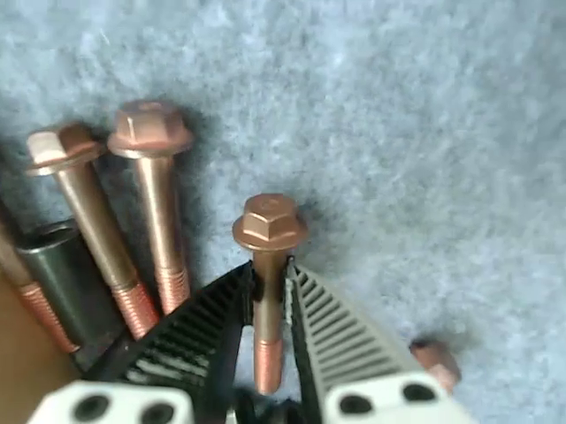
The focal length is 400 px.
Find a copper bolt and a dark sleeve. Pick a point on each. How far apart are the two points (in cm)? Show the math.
Copper bolt: at (270, 225), depth ≈ 10.2 cm
Dark sleeve: at (62, 275), depth ≈ 11.7 cm
Difference across the image ≈ 6.3 cm
Depth difference = 11.7 − 10.2 = 1.5 cm
Distance = √(difference across the image² + depth difference²) = √(6.3² + 1.5²) = 6.5 cm
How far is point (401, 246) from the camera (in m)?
0.12
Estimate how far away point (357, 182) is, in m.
0.12
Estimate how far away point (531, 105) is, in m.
0.11
